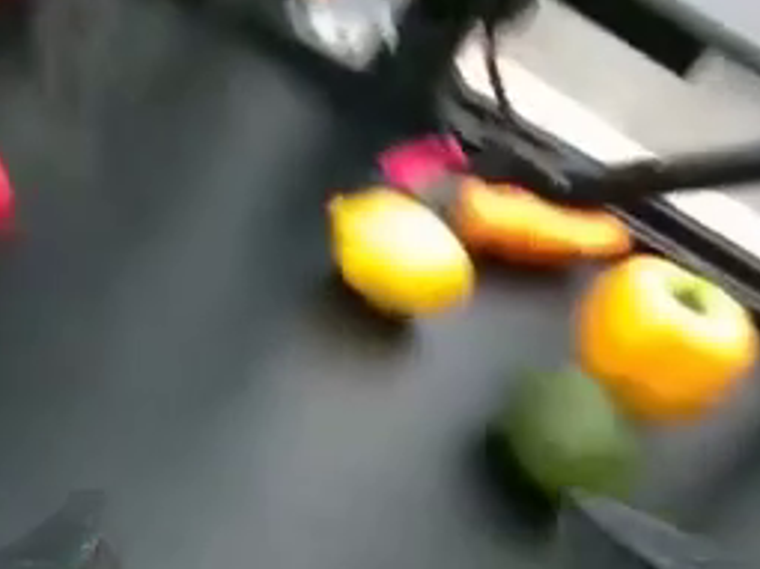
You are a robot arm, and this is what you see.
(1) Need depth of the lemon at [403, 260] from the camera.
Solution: It's about 482 millimeters away.
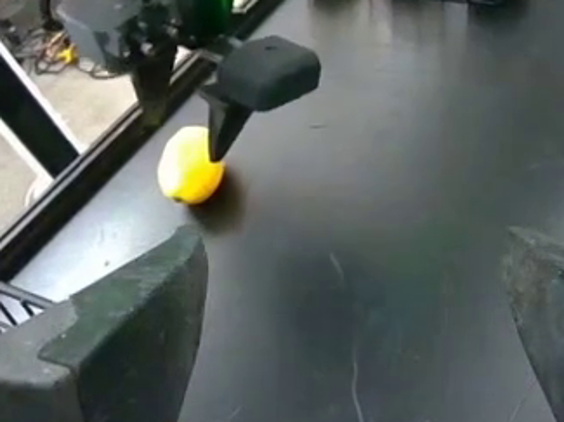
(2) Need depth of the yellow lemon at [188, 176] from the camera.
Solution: It's about 428 millimeters away.
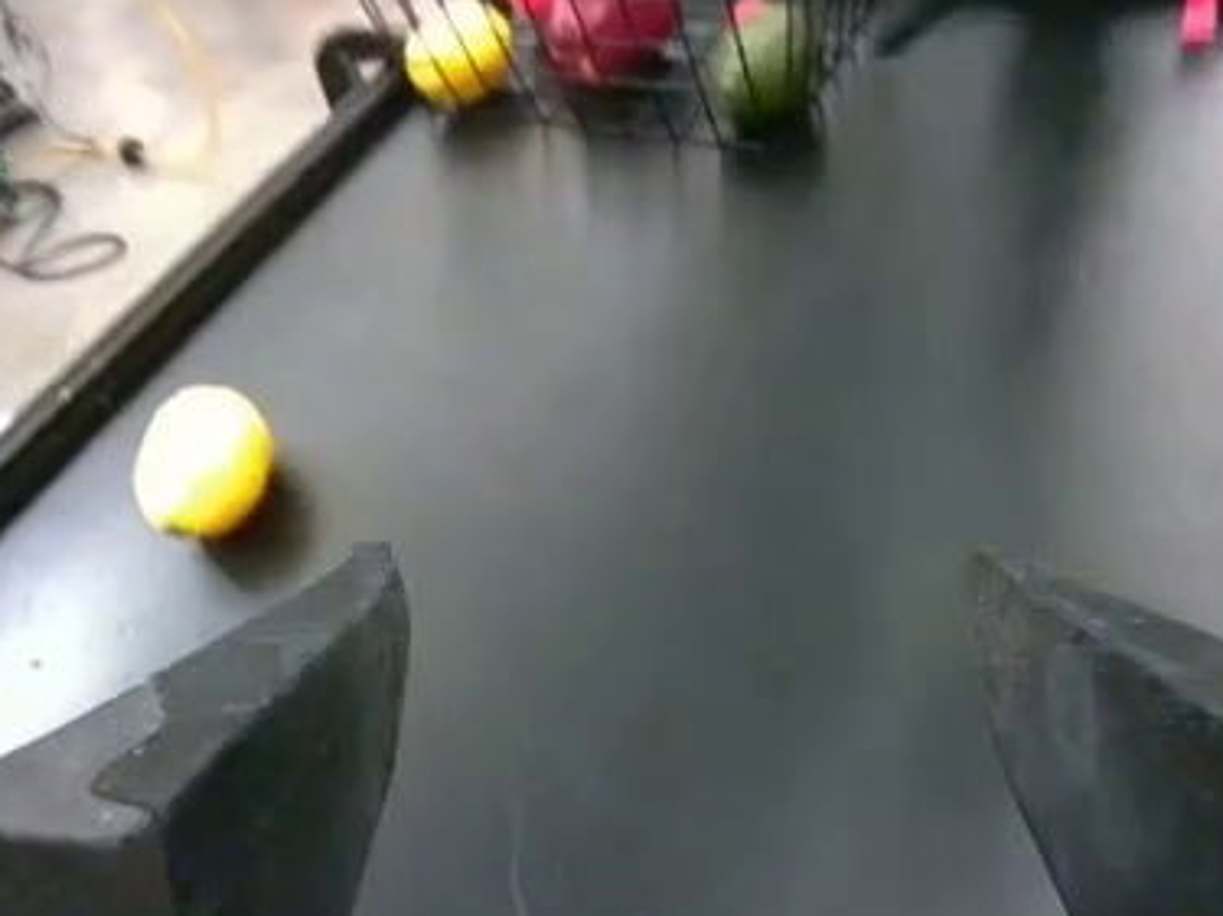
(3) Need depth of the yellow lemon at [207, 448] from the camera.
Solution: It's about 422 millimeters away.
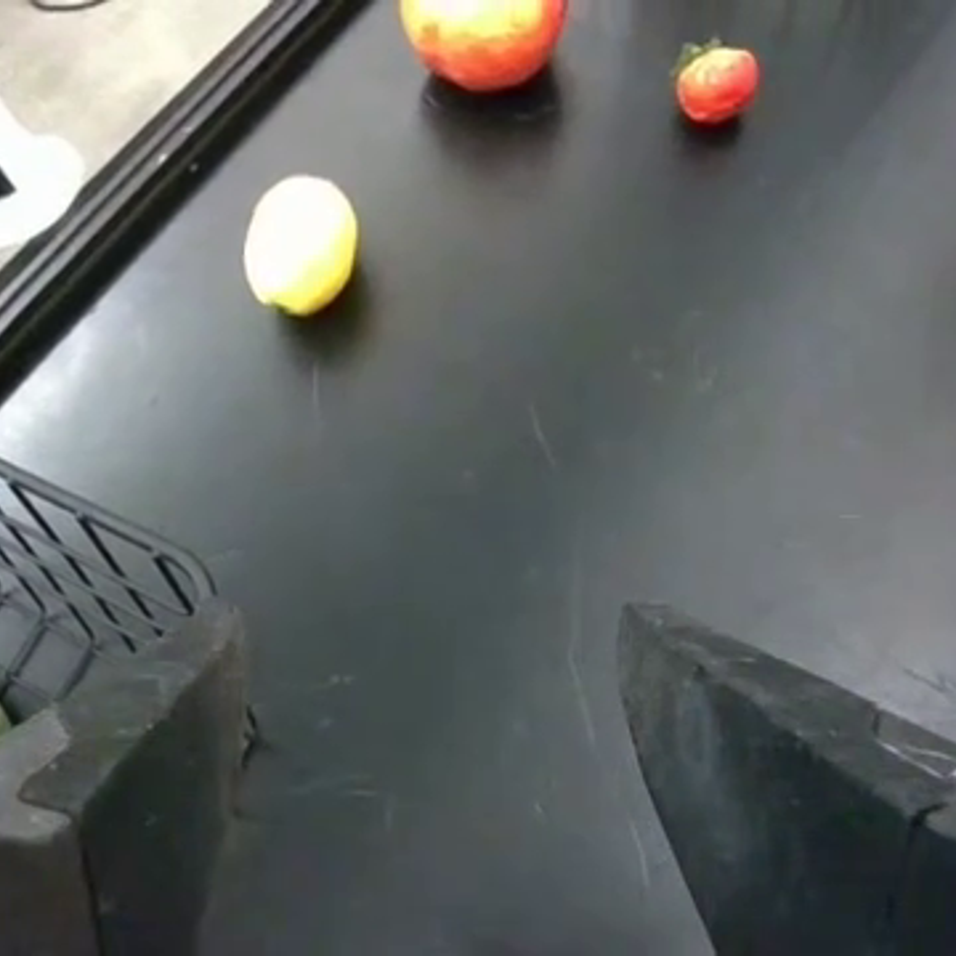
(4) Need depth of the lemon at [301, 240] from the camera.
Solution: It's about 379 millimeters away.
